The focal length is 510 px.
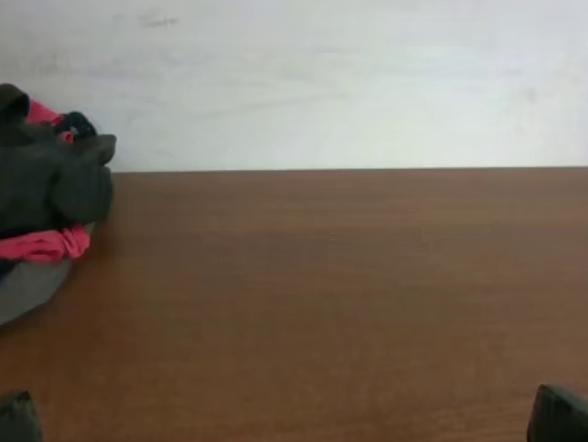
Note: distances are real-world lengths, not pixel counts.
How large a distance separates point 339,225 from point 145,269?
0.20 m

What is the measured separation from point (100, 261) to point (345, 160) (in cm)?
33.1

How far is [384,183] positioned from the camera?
0.62 metres

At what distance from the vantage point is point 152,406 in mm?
307

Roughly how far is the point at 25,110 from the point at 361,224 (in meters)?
0.37

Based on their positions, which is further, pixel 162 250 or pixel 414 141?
pixel 414 141

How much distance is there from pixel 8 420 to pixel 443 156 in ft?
2.10

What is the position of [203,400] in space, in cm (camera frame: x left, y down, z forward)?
(5.7, 11.2, 31.2)

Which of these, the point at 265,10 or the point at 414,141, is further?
the point at 414,141

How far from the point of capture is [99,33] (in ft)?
1.76

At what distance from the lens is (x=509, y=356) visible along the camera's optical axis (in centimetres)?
36.2

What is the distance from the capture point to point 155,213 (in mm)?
526

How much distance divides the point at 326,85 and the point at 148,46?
203mm

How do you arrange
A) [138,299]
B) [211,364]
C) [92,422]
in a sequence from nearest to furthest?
[92,422], [211,364], [138,299]

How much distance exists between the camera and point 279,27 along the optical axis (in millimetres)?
561

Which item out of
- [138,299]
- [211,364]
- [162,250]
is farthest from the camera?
[162,250]

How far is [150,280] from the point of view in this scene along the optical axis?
0.42m

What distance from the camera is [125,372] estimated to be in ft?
1.08

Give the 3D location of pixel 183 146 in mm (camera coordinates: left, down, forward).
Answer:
(132, -89, 608)

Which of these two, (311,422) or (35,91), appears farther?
(35,91)

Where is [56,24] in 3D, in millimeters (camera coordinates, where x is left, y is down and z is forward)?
(246, -204, 526)

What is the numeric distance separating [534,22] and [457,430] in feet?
1.64

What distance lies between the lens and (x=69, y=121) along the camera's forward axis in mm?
534
